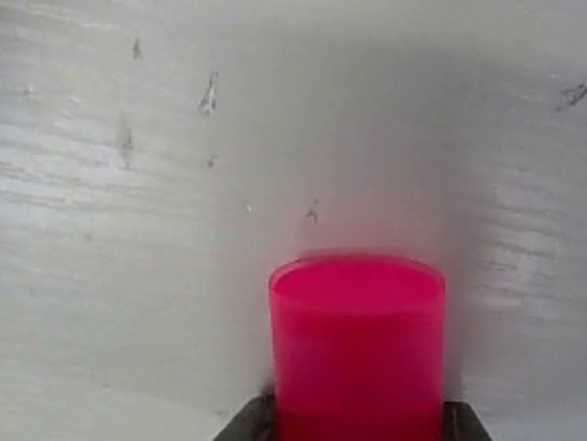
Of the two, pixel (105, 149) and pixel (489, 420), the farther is pixel (489, 420).
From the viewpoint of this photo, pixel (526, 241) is 13 cm away.
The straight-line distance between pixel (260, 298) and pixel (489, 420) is 5 cm.
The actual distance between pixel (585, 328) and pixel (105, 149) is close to 8 cm.
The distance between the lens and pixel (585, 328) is 14 cm.
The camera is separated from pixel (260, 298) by 14 cm.
